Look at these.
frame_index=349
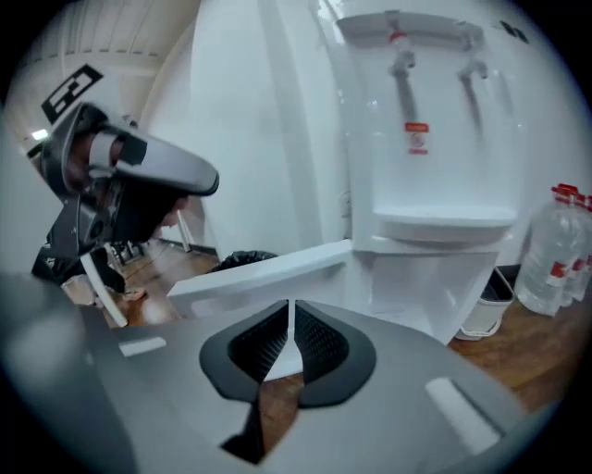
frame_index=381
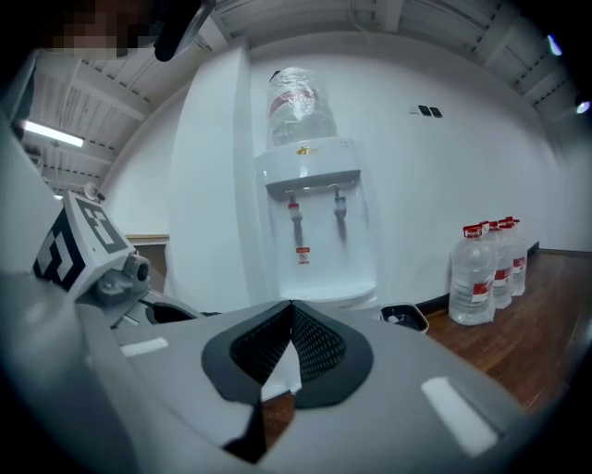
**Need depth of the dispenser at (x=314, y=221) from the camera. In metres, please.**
0.351 m.

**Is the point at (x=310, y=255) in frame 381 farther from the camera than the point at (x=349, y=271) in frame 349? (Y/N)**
Y.

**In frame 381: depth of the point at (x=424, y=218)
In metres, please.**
0.606 m.

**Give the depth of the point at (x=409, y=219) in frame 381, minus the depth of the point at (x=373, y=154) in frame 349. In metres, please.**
0.474 m.

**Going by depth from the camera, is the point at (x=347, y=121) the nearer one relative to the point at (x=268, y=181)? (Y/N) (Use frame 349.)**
Y.

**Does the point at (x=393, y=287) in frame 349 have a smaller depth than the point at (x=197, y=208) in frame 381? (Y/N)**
Y.

